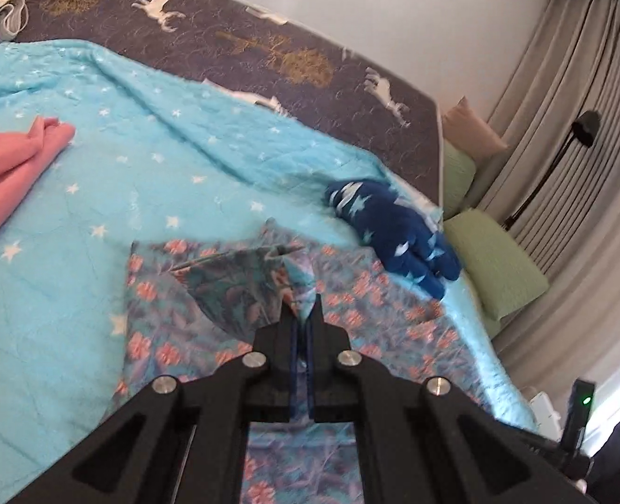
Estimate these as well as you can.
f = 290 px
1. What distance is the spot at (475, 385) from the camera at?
30.3 cm or so.
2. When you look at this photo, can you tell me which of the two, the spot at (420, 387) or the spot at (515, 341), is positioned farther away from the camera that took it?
Probably the spot at (515, 341).
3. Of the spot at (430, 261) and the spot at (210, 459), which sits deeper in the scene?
I think the spot at (430, 261).
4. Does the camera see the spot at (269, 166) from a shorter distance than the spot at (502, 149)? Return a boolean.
true
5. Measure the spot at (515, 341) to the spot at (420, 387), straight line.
Around 133.3 cm, point to point.
